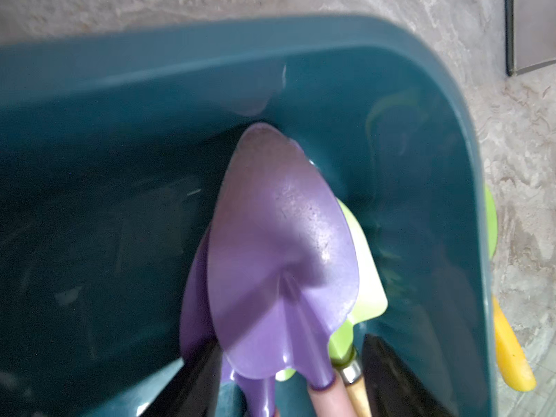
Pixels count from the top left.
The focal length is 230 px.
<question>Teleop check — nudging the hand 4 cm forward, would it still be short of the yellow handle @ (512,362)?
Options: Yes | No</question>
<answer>Yes</answer>
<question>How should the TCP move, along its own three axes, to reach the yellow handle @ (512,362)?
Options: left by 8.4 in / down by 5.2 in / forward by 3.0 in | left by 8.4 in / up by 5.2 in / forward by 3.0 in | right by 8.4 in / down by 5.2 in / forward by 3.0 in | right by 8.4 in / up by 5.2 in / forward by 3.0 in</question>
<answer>right by 8.4 in / down by 5.2 in / forward by 3.0 in</answer>
